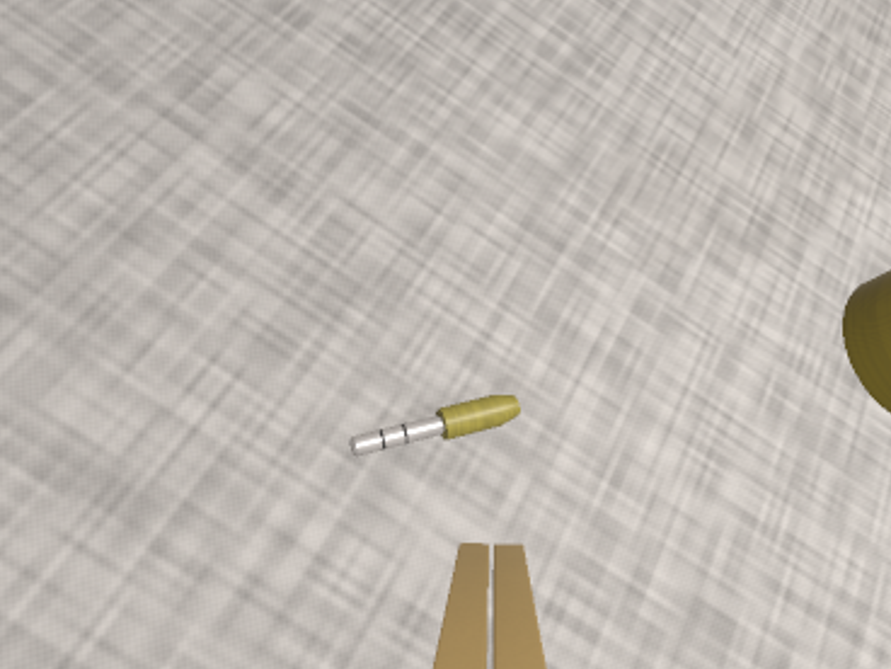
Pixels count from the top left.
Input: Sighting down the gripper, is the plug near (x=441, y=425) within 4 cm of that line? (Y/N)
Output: Y
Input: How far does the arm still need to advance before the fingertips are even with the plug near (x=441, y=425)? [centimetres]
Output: 9.8 cm
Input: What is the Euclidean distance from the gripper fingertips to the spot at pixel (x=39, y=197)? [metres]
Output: 0.191 m
